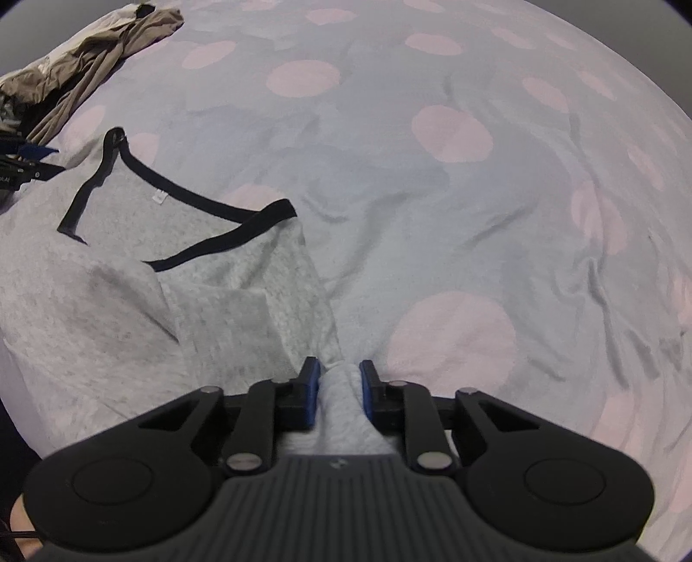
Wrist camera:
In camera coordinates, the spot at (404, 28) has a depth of 0.309 m.
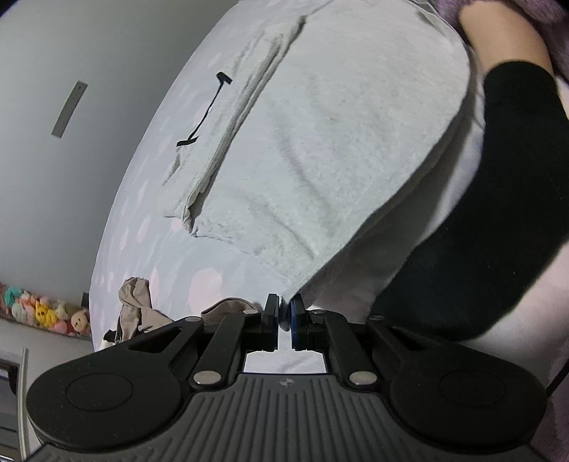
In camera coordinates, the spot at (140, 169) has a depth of 0.748 m.
